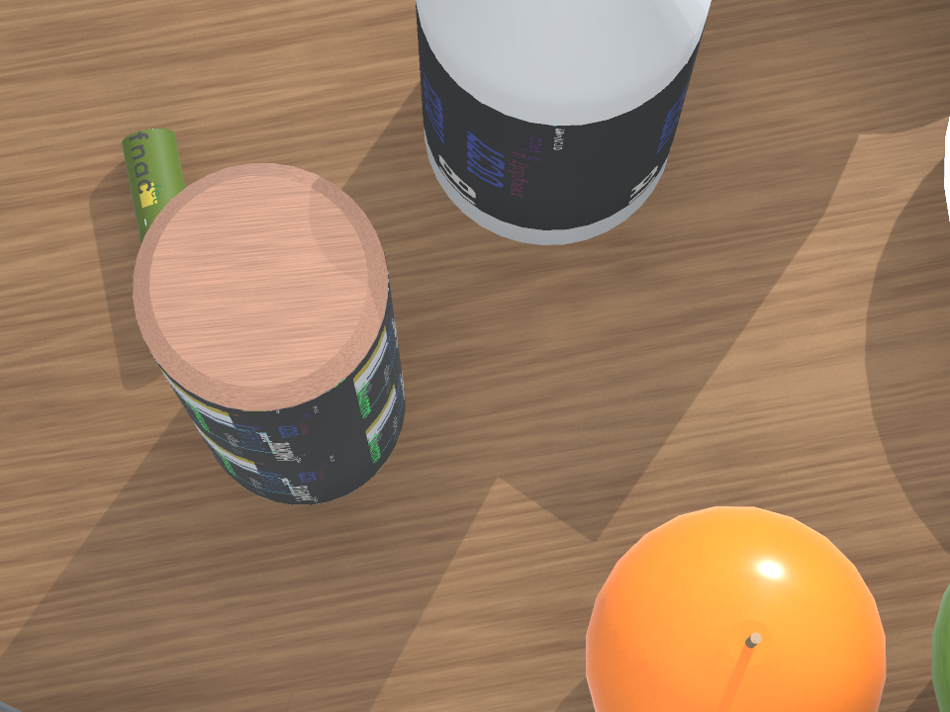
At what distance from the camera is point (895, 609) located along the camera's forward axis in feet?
1.965

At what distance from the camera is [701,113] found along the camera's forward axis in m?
0.628

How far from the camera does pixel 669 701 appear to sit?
53.4 cm

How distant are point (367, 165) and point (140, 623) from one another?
135mm

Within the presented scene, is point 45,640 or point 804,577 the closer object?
point 804,577

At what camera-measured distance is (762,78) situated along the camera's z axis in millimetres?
630

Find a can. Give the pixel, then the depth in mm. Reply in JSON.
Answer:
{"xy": [275, 329], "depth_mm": 477}

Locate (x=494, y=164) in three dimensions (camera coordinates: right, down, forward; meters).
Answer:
(0.005, -0.046, 0.561)

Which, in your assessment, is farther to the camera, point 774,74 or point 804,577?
point 774,74

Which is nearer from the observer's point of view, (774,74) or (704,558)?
(704,558)

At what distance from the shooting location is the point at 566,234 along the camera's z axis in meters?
0.611

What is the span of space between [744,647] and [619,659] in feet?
0.099

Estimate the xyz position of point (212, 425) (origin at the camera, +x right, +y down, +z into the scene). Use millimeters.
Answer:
(-58, 15, 512)

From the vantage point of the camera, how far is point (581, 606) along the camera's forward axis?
599mm

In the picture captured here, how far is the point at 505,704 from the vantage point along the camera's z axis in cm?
59.3

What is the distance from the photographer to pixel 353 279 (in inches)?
18.87

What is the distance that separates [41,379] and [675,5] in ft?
0.687

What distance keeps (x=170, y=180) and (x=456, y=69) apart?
0.403 feet
